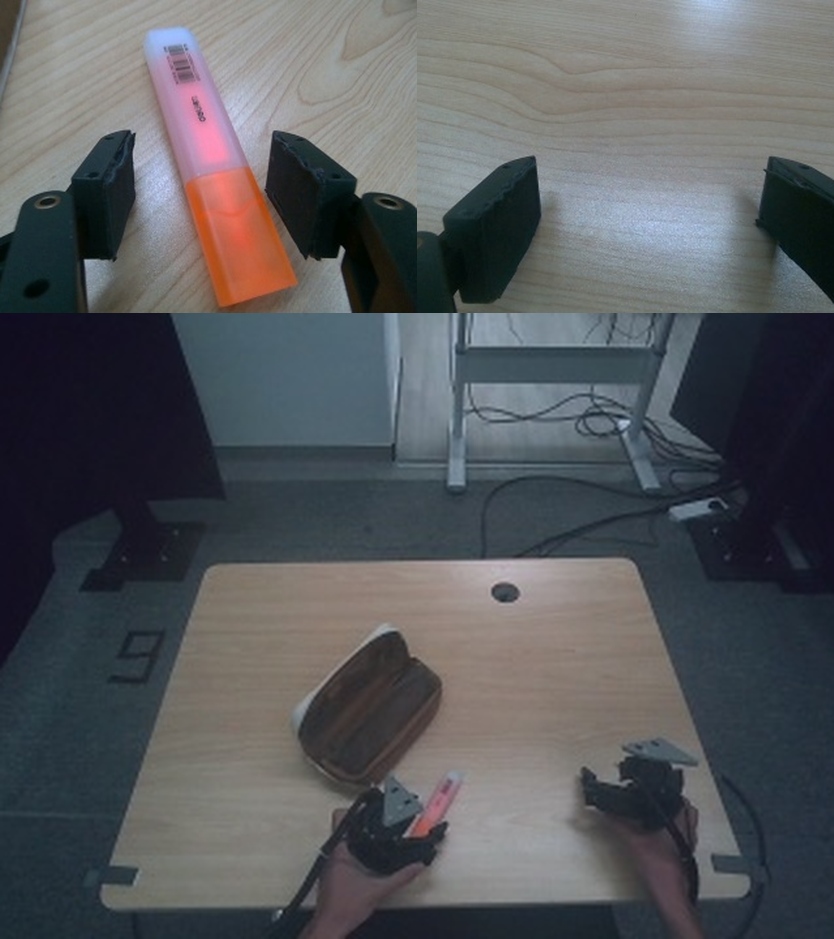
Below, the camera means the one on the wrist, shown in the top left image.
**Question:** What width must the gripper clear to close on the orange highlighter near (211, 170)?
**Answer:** about 1.0 in

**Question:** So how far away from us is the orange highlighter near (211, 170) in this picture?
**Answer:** about 3.9 in

